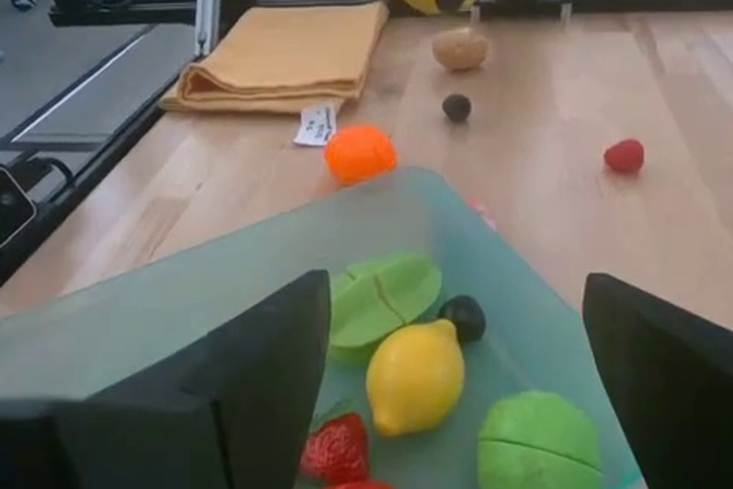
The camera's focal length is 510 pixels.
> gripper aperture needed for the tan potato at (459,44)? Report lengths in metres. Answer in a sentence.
The breadth of the tan potato at (459,44) is about 0.040 m.
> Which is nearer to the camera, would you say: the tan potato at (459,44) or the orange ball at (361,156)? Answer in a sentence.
Looking at the tan potato at (459,44) and the orange ball at (361,156), the camera sits closer to the orange ball.
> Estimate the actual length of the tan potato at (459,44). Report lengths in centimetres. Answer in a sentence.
The longest measurement of the tan potato at (459,44) is around 5.6 cm.
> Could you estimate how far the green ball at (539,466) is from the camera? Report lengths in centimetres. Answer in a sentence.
The green ball at (539,466) has a depth from the camera of 18.2 cm.
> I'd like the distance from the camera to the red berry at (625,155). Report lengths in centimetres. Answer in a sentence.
Measured from the camera, the red berry at (625,155) is 36.6 cm away.
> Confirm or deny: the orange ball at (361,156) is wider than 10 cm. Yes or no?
No.
